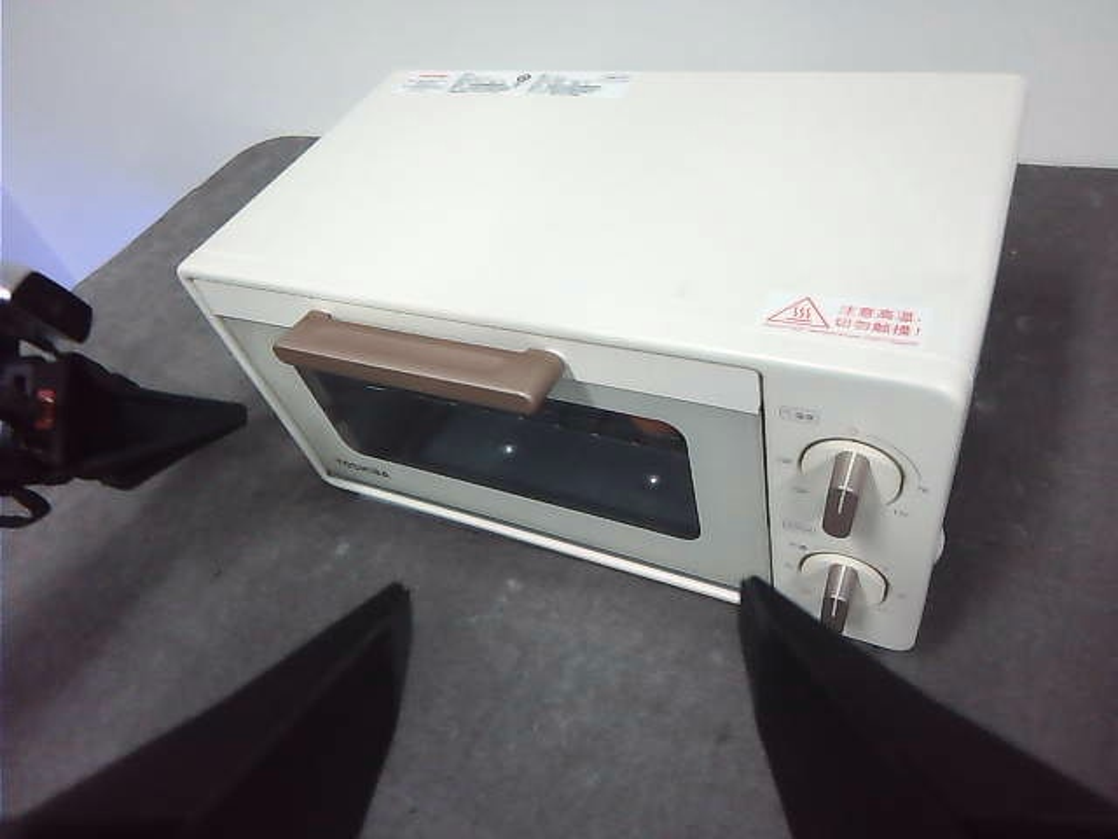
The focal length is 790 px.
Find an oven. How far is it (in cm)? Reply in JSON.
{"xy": [610, 298], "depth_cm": 30.7}
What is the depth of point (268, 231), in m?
0.396
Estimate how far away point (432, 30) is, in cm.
75.9
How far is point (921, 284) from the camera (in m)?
0.277
